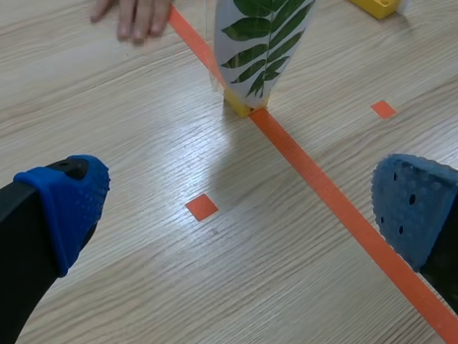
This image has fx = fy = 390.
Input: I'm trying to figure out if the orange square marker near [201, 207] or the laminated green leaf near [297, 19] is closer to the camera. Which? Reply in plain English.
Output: The laminated green leaf, it seems.
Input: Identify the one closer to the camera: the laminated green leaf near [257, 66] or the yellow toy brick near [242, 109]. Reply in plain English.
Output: Going with the laminated green leaf.
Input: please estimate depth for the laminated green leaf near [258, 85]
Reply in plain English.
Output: It's 0.338 m away.
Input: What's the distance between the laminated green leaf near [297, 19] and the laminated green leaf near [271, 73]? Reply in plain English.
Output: Around 0.059 m, point to point.
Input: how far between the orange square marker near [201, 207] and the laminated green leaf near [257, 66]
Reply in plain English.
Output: That's roughly 0.125 m.
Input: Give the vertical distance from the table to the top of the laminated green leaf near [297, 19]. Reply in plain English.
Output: It reaches 0.123 m.
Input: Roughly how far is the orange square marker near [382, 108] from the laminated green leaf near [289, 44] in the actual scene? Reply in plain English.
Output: About 0.150 m.
